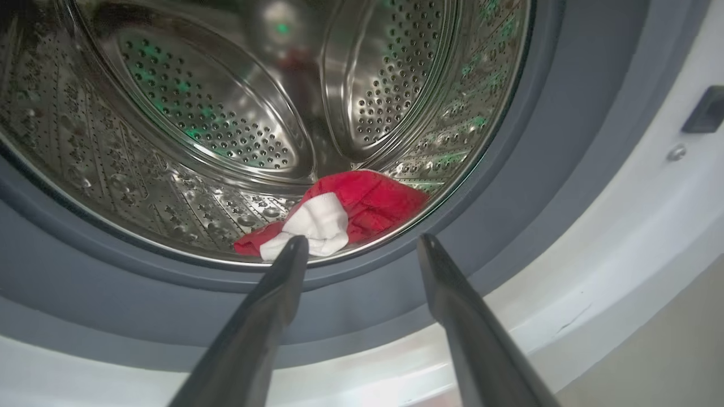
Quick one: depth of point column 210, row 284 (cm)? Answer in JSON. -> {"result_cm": 22.6}
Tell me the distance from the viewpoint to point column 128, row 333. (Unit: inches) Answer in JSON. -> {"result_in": 6.5}
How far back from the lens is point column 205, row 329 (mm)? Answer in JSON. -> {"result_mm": 199}
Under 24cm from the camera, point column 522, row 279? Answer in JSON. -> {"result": true}
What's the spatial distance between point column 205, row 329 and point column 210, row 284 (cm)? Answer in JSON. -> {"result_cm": 3.8}
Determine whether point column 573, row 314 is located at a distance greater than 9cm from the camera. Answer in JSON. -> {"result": true}
